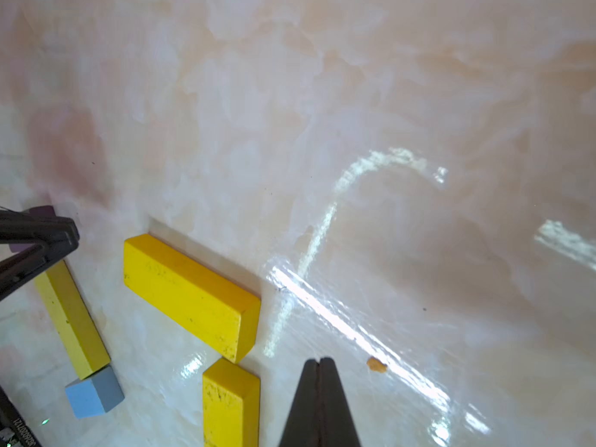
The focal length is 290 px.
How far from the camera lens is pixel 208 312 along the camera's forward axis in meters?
0.153

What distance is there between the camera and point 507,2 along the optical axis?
84 millimetres

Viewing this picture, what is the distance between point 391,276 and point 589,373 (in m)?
0.069

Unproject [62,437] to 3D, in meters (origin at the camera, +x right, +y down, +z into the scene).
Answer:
(-0.258, 0.219, 0.341)

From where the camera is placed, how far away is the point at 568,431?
9.9 centimetres

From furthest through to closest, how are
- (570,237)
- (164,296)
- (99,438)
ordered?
(99,438) > (164,296) > (570,237)

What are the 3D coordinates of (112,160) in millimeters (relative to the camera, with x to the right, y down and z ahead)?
(-121, -39, 196)

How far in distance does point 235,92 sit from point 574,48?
126 mm

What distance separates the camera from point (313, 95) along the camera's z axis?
12.0 centimetres

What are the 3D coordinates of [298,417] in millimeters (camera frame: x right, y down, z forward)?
(0, 44, 72)

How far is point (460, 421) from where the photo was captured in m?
0.117

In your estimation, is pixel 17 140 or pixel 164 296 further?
pixel 17 140

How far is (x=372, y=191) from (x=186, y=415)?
0.654 feet

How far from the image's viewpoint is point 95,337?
246 mm

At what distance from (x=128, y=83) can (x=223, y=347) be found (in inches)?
5.95

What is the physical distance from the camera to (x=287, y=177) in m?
0.134

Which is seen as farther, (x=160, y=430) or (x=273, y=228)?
(x=160, y=430)

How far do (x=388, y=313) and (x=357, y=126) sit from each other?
7.4 centimetres

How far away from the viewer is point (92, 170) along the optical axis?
0.209 metres

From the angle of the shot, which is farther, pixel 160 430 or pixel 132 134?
pixel 160 430

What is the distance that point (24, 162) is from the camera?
255 millimetres

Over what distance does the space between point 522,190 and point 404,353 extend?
0.075 m

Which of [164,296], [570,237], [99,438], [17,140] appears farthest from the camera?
[99,438]
